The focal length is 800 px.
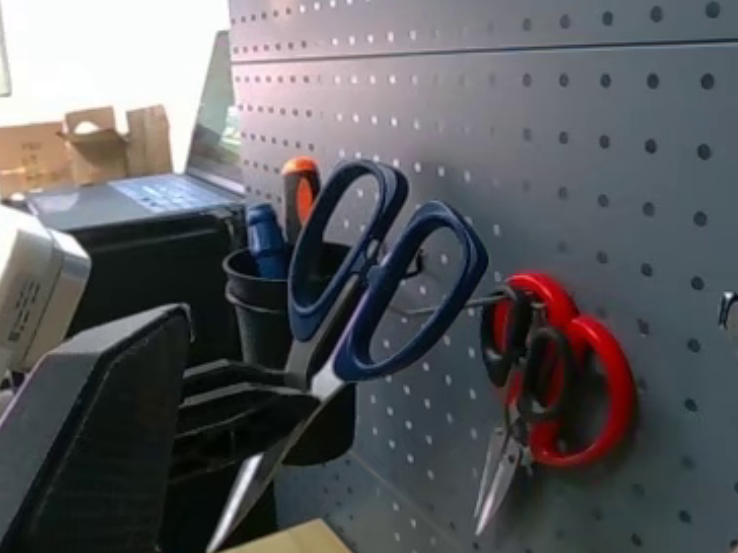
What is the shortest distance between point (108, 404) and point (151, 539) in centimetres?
1.9

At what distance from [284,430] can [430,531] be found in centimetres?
24.8

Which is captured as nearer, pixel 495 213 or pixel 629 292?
pixel 629 292

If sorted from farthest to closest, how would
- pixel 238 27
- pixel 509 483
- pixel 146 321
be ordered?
pixel 238 27, pixel 509 483, pixel 146 321

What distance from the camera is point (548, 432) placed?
36.1 centimetres

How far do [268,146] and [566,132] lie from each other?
378 millimetres

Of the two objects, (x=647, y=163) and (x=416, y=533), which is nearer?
(x=647, y=163)

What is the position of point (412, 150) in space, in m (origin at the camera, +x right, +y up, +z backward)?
(0.025, 0.070, -0.445)

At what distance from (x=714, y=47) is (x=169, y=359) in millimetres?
230

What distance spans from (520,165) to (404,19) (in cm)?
12.1

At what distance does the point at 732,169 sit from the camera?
0.260m

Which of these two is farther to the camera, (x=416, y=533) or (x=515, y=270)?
(x=416, y=533)

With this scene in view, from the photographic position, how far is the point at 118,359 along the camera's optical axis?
0.084 meters

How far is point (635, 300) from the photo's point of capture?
0.308 meters

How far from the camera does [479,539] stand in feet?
1.501

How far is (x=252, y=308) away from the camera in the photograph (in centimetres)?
44.4

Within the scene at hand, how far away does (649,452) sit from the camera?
31.7cm

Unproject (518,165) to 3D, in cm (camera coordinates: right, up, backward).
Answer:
(6.8, 5.1, -36.2)

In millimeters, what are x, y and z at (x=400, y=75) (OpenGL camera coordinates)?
(18, 112, -442)

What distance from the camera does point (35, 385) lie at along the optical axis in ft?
0.262

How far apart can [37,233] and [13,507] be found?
17.3 cm

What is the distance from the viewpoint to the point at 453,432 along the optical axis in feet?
1.526

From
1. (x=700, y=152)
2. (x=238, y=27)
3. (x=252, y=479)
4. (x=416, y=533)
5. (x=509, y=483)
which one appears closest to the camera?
(x=700, y=152)
